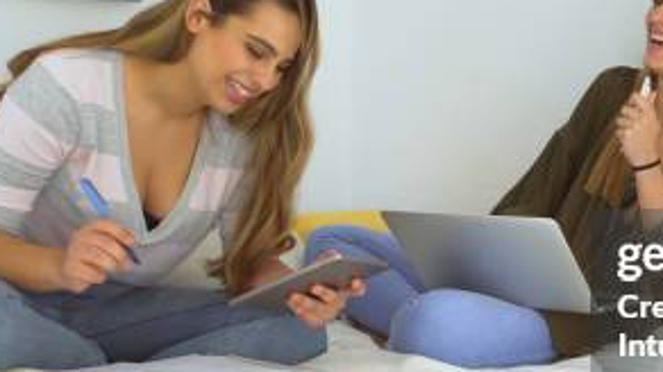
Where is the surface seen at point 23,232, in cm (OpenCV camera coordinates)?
(-41, 6, 161)

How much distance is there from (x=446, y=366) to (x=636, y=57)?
3.09 ft

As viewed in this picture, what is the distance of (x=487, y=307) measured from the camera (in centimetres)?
154

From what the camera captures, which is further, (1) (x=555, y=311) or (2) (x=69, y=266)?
(1) (x=555, y=311)

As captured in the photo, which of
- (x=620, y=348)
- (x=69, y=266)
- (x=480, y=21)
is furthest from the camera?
(x=480, y=21)

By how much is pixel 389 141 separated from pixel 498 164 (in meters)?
0.43

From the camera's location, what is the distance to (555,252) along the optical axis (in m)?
1.49

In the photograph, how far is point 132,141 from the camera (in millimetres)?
1562

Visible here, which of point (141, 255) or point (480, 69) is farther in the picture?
point (480, 69)

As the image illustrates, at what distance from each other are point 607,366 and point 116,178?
697mm

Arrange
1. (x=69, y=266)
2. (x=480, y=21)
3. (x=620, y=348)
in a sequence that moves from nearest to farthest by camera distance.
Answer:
1. (x=69, y=266)
2. (x=620, y=348)
3. (x=480, y=21)

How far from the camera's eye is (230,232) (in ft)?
5.47

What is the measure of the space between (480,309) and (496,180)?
102 centimetres

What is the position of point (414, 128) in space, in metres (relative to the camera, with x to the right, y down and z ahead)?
(0.20, -0.14, 2.79)

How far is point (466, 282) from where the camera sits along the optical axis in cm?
171

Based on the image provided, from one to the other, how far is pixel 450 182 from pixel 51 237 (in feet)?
4.08

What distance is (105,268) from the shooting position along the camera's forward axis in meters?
1.33

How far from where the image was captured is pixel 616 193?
1.89 meters

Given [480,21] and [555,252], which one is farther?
[480,21]

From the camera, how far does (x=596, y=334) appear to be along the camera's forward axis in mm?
1669

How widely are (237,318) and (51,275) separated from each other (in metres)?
0.27

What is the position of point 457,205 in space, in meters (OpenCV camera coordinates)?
(0.29, 0.04, 2.64)

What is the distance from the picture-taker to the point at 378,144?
9.58 ft
